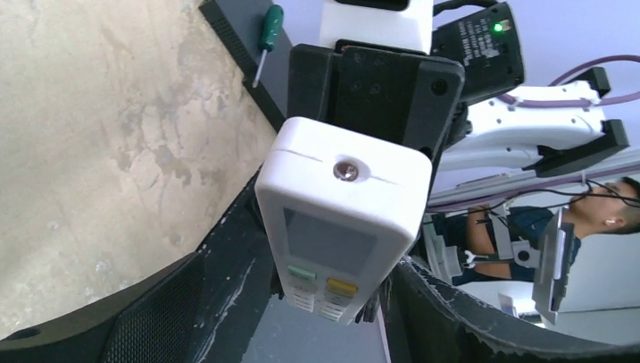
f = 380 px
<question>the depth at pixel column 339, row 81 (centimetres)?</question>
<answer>20.3 centimetres.</answer>
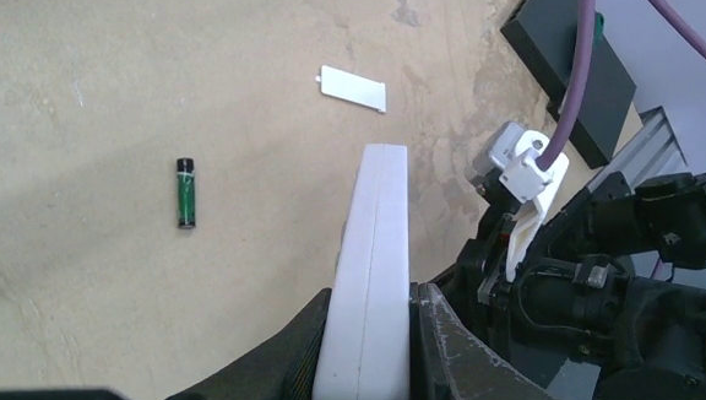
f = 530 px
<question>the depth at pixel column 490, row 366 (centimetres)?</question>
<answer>8.8 centimetres.</answer>
